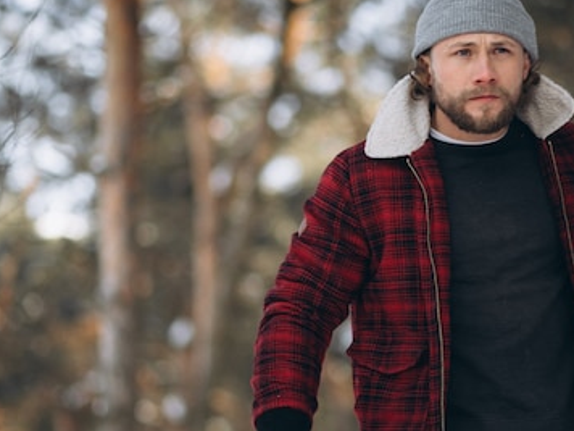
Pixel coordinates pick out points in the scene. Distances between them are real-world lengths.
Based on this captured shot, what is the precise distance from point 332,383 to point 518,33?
15347mm

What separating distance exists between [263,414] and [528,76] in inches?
44.0

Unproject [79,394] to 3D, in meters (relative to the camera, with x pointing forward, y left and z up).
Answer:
(16.40, 2.90, -2.50)

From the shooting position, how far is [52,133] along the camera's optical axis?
13217 mm

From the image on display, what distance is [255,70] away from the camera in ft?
54.7

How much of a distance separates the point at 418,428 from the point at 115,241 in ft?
28.4

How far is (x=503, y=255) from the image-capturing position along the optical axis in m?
2.71

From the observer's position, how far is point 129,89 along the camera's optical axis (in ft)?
37.1

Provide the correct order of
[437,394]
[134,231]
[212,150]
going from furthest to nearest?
[212,150]
[134,231]
[437,394]

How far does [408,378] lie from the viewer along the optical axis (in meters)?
2.64

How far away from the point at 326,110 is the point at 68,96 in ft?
10.5

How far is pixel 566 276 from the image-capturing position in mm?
2774

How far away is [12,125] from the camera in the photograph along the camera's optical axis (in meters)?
3.92

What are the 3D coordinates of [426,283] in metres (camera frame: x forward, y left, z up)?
(2.65, -0.31, -0.15)

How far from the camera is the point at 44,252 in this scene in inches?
622

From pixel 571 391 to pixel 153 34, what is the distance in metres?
10.4

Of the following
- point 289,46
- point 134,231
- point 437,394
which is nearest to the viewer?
point 437,394

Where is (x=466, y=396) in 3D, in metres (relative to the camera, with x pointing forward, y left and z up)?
(2.63, -0.40, -0.40)

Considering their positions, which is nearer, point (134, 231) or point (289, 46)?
point (134, 231)

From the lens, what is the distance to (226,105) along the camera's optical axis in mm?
16311

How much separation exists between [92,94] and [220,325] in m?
3.39

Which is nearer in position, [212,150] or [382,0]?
[382,0]

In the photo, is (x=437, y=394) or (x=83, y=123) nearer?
(x=437, y=394)
